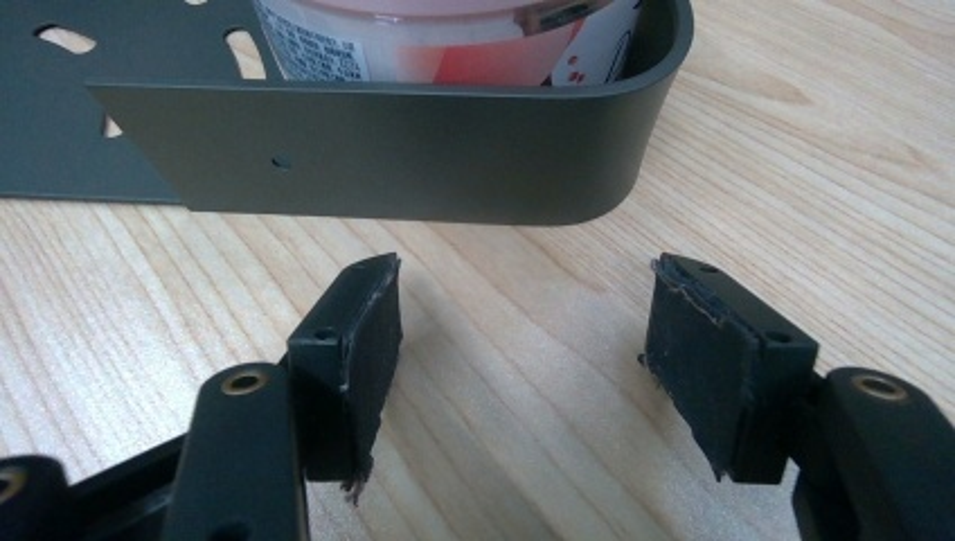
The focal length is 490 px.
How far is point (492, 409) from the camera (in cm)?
10.2
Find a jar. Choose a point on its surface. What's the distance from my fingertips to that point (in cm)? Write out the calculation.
Where the fingertips would meet: at (515, 298), depth ≈ 11.2 cm
Jar: at (451, 34), depth ≈ 8.5 cm
Ahead = object depth − fingertip depth = 8.5 − 11.2 = -2.7 cm
Right of the fingertips ≈ -1.3 cm
Down from the fingertips ≈ -4.8 cm
Distance = √(ahead² + right² + down²) = √((-2.7)² + (-1.3)² + (-4.8)²) = 5.7 cm
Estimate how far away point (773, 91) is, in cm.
14.8
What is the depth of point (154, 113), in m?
0.10
